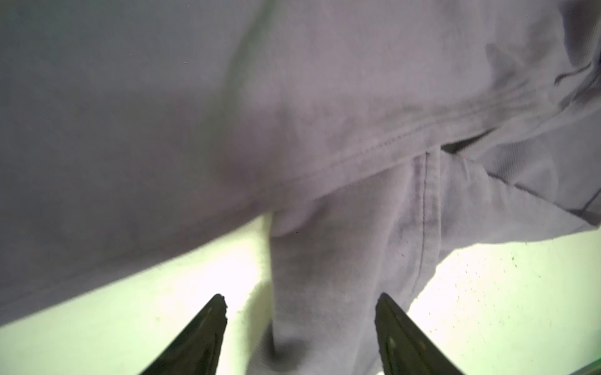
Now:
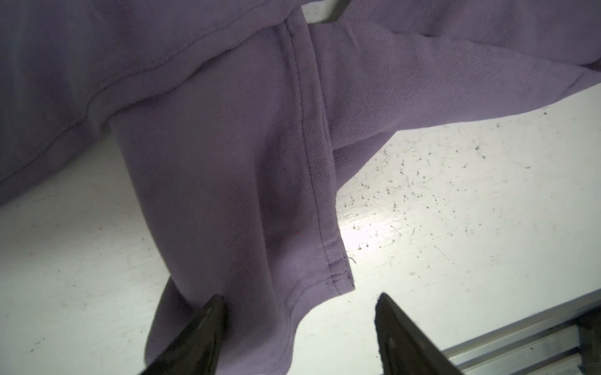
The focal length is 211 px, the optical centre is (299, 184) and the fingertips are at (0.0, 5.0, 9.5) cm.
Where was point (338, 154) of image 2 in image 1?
[441, 255]
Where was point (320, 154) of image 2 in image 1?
[433, 253]
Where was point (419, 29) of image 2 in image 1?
[500, 176]
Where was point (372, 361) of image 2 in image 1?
out of view
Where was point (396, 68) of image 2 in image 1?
[490, 204]
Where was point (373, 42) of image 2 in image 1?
[480, 180]
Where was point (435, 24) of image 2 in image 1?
[504, 173]
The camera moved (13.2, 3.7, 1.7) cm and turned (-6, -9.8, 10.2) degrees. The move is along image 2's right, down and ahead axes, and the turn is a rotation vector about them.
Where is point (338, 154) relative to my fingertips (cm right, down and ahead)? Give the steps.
In image 1: (441, 255)
Lens distortion: small
Without the rotation = (441, 255) rotated by (6, 9.8, -10.2) degrees = (506, 207)
Disparity in x = 506 − 338 = 168 px
Pixels from centre = 506 − 299 = 207 px
Depth = (focal length × move right − pixels from centre × move ahead) ÷ disparity = (211 × 13.2 − 207 × 1.7) ÷ 168 = (2785.2 − 351.9) ÷ 168 = 2433.3 ÷ 168 = 14.5 cm
Right of the camera ≈ 2.7 cm
Down from the camera ≈ -1.9 cm
From the fingertips = (right, down, depth) − fingertips = (2.7, -1.9, 14.5) − (0.0, 5.0, 9.5) = (2.7, -6.9, 5.0) cm
Is that point where the fingertips would close? no
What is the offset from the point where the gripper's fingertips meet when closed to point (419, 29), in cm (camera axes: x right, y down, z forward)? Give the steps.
In image 1: (500, 176)
Lens distortion: small
Without the rotation = (500, 176) rotated by (6, 9.8, -10.2) degrees = (581, 102)
Disparity in x = 581 − 419 = 162 px
Pixels from centre = 581 − 299 = 282 px
Depth = (focal length × move right − pixels from centre × move ahead) ÷ disparity = (211 × 13.2 − 282 × 1.7) ÷ 162 = (2785.2 − 479.4) ÷ 162 = 2305.8 ÷ 162 = 14.2 cm
Right of the camera ≈ 8.1 cm
Down from the camera ≈ -9.8 cm
From the fingertips = (right, down, depth) − fingertips = (8.1, -9.8, 14.2) − (0.0, 5.0, 9.5) = (8.1, -14.8, 4.7) cm
Is that point where the fingertips would close? no
